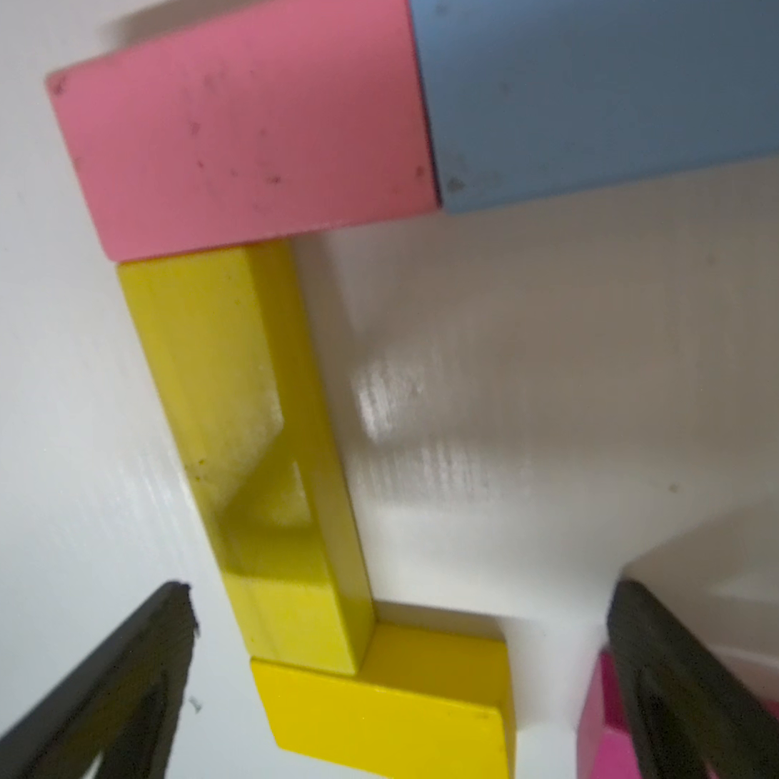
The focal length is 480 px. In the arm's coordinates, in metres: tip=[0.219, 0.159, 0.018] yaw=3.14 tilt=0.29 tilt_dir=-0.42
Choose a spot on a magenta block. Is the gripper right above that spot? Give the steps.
Magenta block: at (615, 739)
Where the gripper would land: (411, 568)
Error right in the image ≈ 0.042 m
Error up in the image ≈ -0.015 m
Image right, in the arm's axes = (cos(yaw), sin(yaw)) = (cos(3.14), sin(3.14)) = (-1.000, 0.002)
Image up, in the arm's axes = (-sin(yaw), cos(yaw)) = (-0.002, -1.000)
Move = error right * image right + error up * image up = 0.042 * (-1.000, 0.002) + (-0.015) * (-0.002, -1.000) = (-0.042, 0.015) m
Goal = tip + move = (0.219, 0.159) + (-0.042, 0.015) = (0.177, 0.174) m
Length of the move = sqrt((-0.042)^2 + 0.015^2) = 0.045 m
Lined up (within 0.02 m)? 0.045 >= 0.02, so no
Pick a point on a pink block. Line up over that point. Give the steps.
Pink block: at (245, 143)
Where the gripper would land: (411, 568)
Error right in the image ≈ -0.022 m
Error up in the image ≈ 0.082 m
Image right, in the arm's axes = (cos(yaw), sin(yaw)) = (cos(3.14), sin(3.14)) = (-1.000, 0.002)
Image up, in the arm's axes = (-sin(yaw), cos(yaw)) = (-0.002, -1.000)
Move = error right * image right + error up * image up = -0.022 * (-1.000, 0.002) + 0.082 * (-0.002, -1.000) = (0.022, -0.082) m
Goal = tip + move = (0.219, 0.159) + (0.022, -0.082) = (0.241, 0.077) m
Length of the move = sqrt(0.022^2 + (-0.082)^2) = 0.085 m
Lined up before moving (within 0.02 m)? 0.085 >= 0.02, so no
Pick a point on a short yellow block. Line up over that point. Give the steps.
Short yellow block: at (385, 710)
Where the gripper would land: (411, 568)
Error right in the image ≈ -0.003 m
Error up in the image ≈ -0.026 m
Image right, in the arm's axes = (cos(yaw), sin(yaw)) = (cos(3.14), sin(3.14)) = (-1.000, 0.002)
Image up, in the arm's axes = (-sin(yaw), cos(yaw)) = (-0.002, -1.000)
Move = error right * image right + error up * image up = -0.003 * (-1.000, 0.002) + (-0.026) * (-0.002, -1.000) = (0.003, 0.026) m
Goal = tip + move = (0.219, 0.159) + (0.003, 0.026) = (0.222, 0.185) m
Length of the move = sqrt(0.003^2 + 0.026^2) = 0.026 m
Lined up before moving (within 0.02 m)? 0.026 >= 0.02, so no
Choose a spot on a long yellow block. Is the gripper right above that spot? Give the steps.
Long yellow block: at (245, 443)
Where the gripper would land: (411, 568)
Error right in the image ≈ -0.030 m
Error up in the image ≈ 0.033 m
Image right, in the arm's axes = (cos(yaw), sin(yaw)) = (cos(3.14), sin(3.14)) = (-1.000, 0.002)
Image up, in the arm's axes = (-sin(yaw), cos(yaw)) = (-0.002, -1.000)
Move = error right * image right + error up * image up = -0.030 * (-1.000, 0.002) + 0.033 * (-0.002, -1.000) = (0.030, -0.033) m
Goal = tip + move = (0.219, 0.159) + (0.030, -0.033) = (0.249, 0.126) m
Length of the move = sqrt(0.030^2 + (-0.033)^2) = 0.045 m
Lined up (within 0.02 m)? 0.045 >= 0.02, so no
